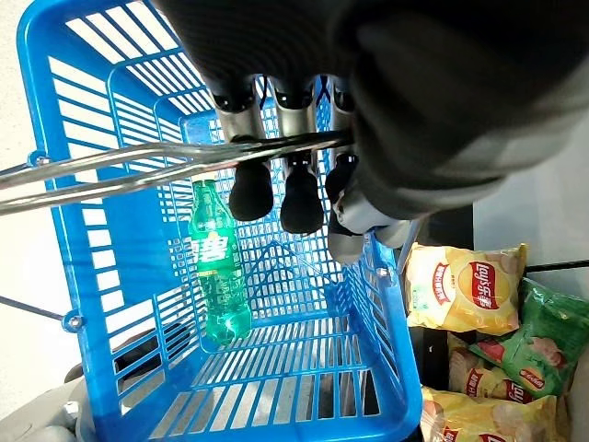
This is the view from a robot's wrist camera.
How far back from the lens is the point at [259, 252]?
43.7 centimeters

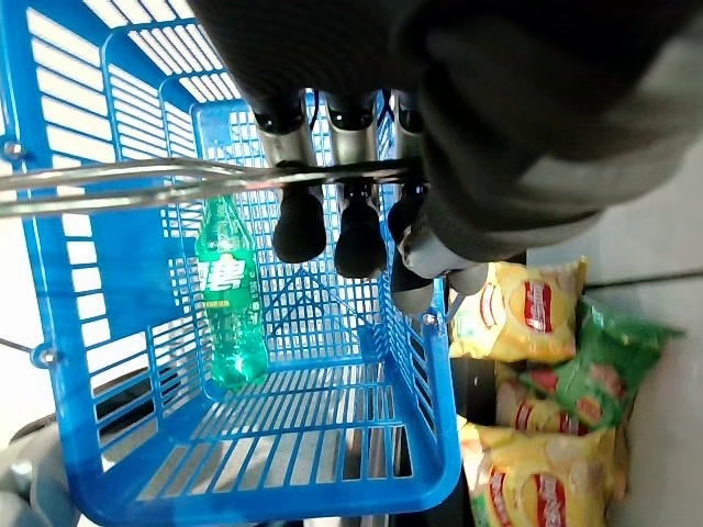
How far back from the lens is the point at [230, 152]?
42.9 centimeters

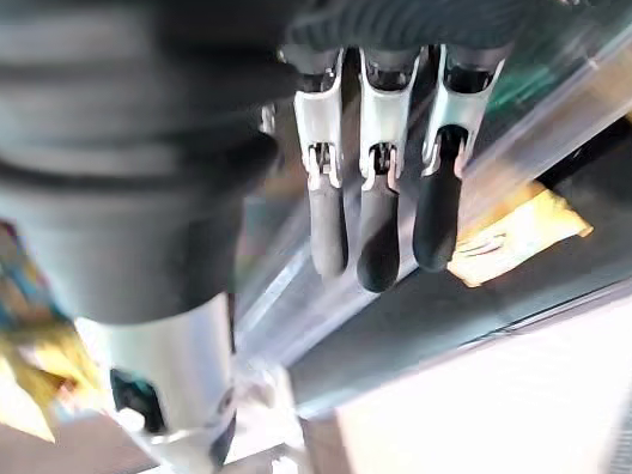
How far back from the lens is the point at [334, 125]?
14.0 centimeters

